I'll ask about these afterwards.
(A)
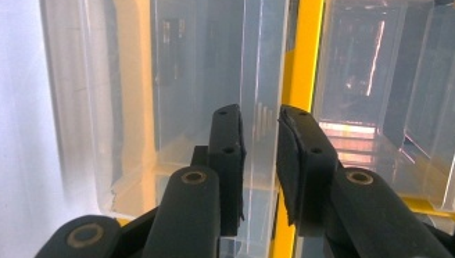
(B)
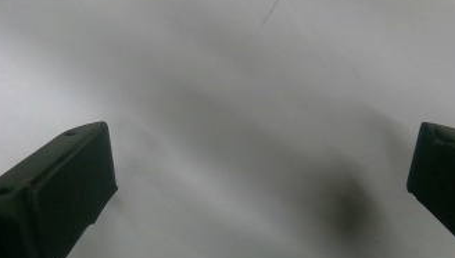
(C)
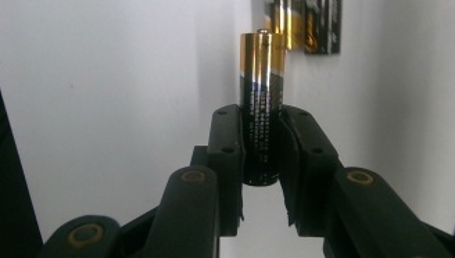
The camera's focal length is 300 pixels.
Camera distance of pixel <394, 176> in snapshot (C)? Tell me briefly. The camera is separated from pixel <394, 176> in snapshot (C) by 5.6in.
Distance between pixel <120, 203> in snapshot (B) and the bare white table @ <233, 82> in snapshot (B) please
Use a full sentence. In the real scene, pixel <120, 203> in snapshot (B) and the bare white table @ <233, 82> in snapshot (B) are separated by 2.3in, point to point.
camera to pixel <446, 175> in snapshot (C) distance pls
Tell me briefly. Pixel <446, 175> in snapshot (C) appears at a camera distance of 5.6in.
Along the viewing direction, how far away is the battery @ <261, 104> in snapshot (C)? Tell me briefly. The battery @ <261, 104> in snapshot (C) sits 3.7in from the camera.
